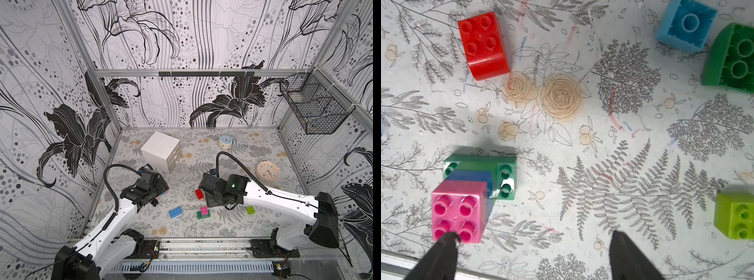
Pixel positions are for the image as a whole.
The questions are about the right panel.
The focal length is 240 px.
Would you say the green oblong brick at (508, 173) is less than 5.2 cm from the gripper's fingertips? No
